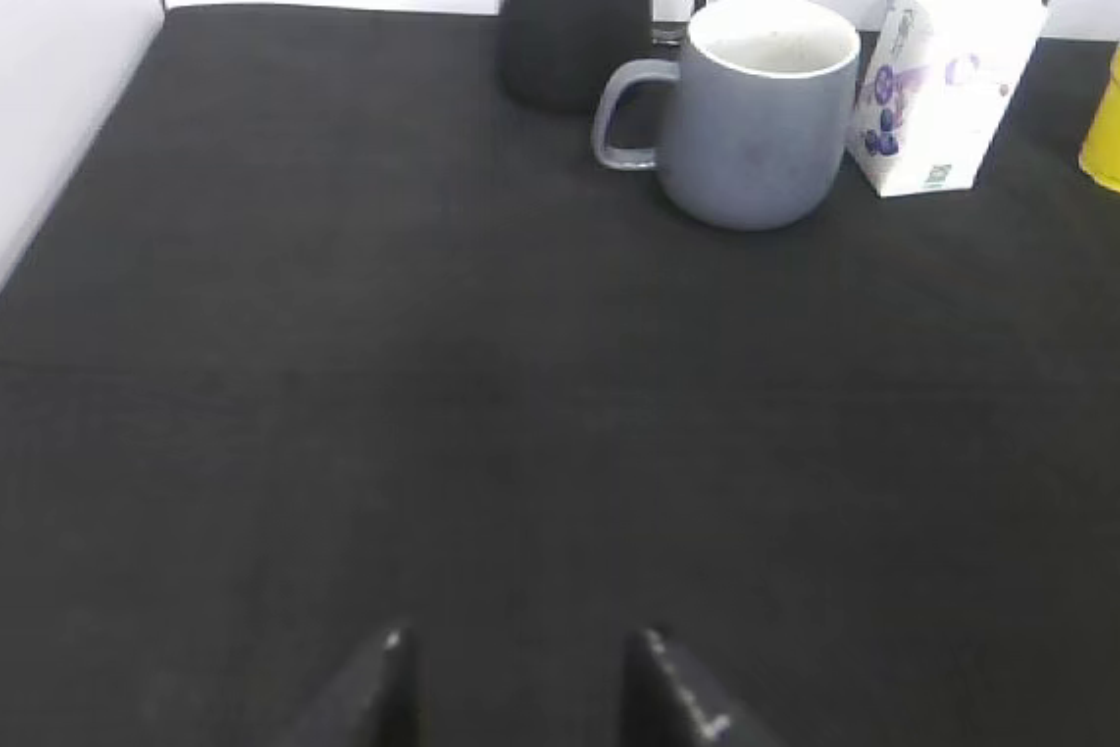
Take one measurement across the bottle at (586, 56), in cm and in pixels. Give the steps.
Real span ≈ 7.9 cm
Edge pixels: (497, 56), (638, 56)
Span in pixels = 638 - 497 = 141 px
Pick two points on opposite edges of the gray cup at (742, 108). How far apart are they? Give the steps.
Real span ≈ 11.1 cm
Edge pixels: (611, 80), (846, 131)
Span in pixels = sqrt((846 - 611)^2 + (131 - 80)^2) = 240 px
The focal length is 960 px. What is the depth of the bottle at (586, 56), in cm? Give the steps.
Depth = focal length * real span / span in pixels = 960 * 7.9 / 141 = 53.8 cm
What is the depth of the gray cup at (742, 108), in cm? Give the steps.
Depth = focal length * real span / span in pixels = 960 * 11.1 / 240 = 44.4 cm
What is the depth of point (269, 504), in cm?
35.1
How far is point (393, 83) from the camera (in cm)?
56.2
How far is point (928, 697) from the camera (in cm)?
30.3
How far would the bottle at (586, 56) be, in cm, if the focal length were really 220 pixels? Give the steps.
Depth = focal length * real span / span in pixels = 220 * 7.9 / 141 = 12.3 cm
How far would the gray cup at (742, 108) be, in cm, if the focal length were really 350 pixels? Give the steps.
Depth = focal length * real span / span in pixels = 350 * 11.1 / 240 = 16.2 cm
